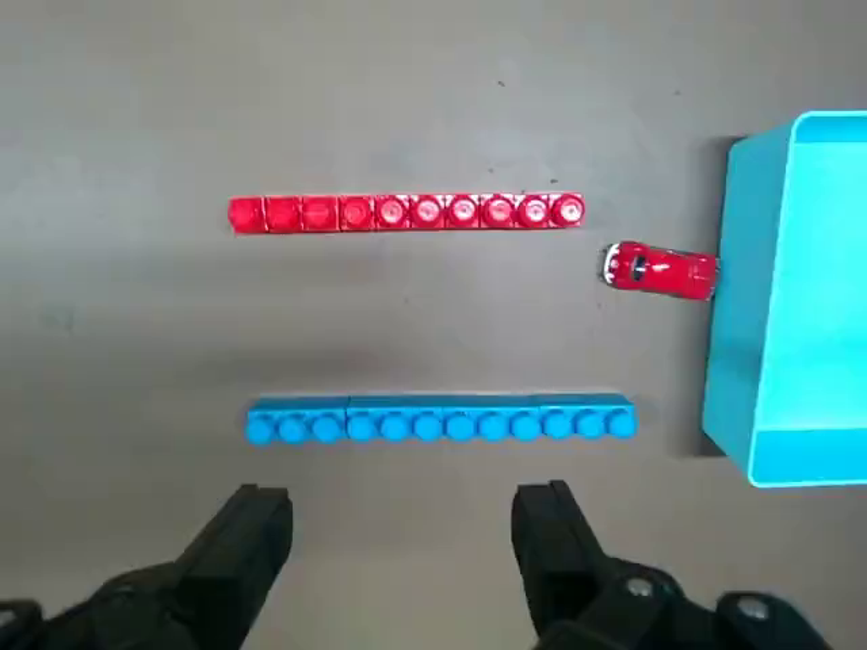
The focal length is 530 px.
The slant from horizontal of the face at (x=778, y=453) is 85 degrees.
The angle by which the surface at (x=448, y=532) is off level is 0 degrees.
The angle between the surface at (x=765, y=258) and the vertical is 9 degrees.
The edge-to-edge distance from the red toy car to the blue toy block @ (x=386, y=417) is 4 inches.
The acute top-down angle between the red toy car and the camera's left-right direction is 8 degrees.
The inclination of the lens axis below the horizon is 79 degrees.
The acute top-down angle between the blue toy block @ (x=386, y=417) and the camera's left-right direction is 0 degrees.
